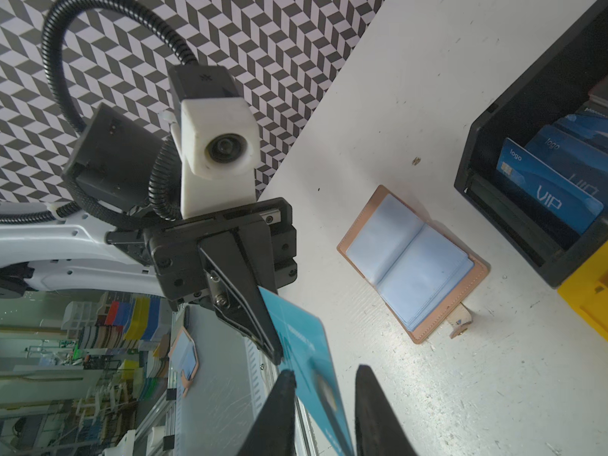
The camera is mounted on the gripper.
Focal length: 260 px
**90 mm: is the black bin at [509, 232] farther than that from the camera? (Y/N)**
Y

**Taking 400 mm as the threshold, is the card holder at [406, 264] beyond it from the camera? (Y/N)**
N

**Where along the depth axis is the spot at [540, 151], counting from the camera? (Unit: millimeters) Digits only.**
224

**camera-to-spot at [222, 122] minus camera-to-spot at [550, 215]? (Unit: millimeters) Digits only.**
-80

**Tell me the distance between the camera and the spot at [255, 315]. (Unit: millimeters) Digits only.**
137

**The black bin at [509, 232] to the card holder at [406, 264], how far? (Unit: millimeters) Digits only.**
109

